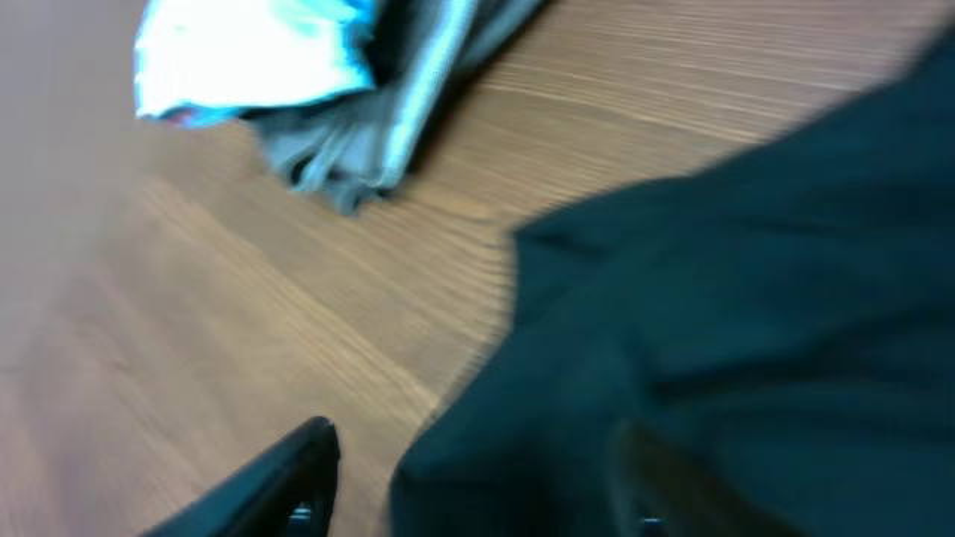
1. left or right: which way does the cloth located at (343, 143) go to reach the black fabric located at (734, 315)?
A: right
B: left
A: right
2. Looking at the frame, which way is the black fabric located at (734, 315) from the cloth located at (343, 143), up or down?
A: down
B: up
A: down
